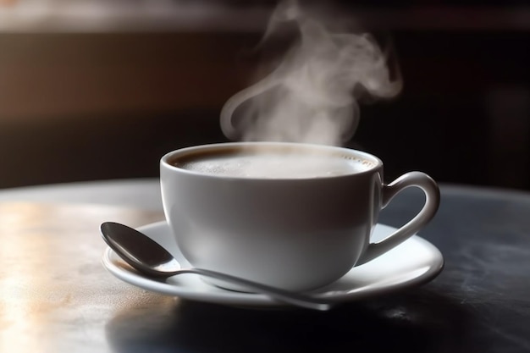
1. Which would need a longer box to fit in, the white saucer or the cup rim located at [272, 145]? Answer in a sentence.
That would be the white saucer.
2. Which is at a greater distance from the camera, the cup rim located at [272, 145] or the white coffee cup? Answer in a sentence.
The cup rim is the more distant one.
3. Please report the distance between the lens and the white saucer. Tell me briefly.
Roughly 48.5 cm from the viewpoint.
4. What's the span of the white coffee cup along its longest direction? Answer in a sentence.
I'd put the white coffee cup at 11.1 cm.
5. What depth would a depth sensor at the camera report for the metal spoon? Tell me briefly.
49.2 cm.
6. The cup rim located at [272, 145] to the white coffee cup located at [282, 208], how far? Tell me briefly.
Somewhere around 9.8 cm.
